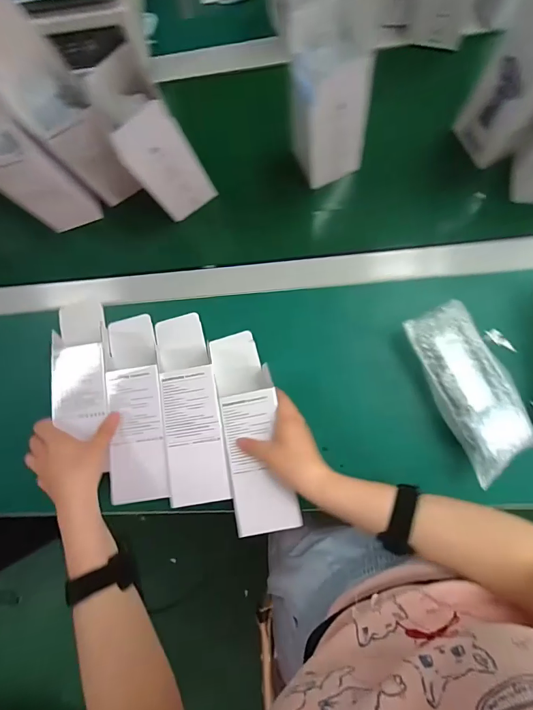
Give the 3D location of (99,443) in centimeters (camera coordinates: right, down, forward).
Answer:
(-19.7, 10.5, 45.6)

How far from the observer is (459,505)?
0.34 metres

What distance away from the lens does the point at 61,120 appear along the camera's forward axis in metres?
0.44

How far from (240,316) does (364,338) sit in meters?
0.19

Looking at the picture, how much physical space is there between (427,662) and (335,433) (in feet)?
1.25

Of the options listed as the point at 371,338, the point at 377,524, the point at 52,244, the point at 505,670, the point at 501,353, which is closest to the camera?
the point at 505,670

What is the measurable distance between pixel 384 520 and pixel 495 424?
18.1 centimetres

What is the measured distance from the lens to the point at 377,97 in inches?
26.65

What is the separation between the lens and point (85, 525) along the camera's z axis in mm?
389

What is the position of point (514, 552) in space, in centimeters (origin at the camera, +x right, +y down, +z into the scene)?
(19.5, 15.6, 30.4)

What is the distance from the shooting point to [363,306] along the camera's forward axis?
585mm

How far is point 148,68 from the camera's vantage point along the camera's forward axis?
0.59m

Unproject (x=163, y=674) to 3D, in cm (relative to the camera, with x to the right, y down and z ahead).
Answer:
(-9.3, 28.6, 34.7)

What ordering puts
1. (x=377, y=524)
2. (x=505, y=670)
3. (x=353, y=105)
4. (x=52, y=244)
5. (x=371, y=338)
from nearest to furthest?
(x=505, y=670), (x=377, y=524), (x=353, y=105), (x=371, y=338), (x=52, y=244)

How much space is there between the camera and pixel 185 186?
49.5 cm

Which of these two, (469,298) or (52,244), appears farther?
(52,244)

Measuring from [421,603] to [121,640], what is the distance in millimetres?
259

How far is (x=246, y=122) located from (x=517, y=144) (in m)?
0.47

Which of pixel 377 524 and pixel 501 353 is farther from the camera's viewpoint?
pixel 501 353

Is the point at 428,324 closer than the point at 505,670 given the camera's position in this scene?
No

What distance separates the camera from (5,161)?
443 mm

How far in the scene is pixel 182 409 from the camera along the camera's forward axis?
47.5 centimetres

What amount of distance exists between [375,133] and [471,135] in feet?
0.80
